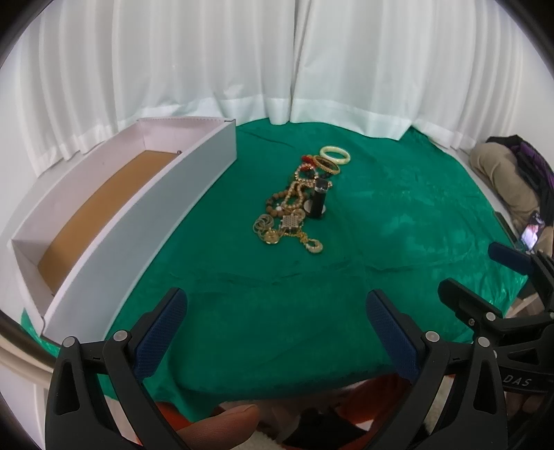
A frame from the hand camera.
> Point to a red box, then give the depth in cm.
I can't tell, because I don't see any red box.
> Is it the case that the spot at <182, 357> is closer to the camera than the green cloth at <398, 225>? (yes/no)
yes
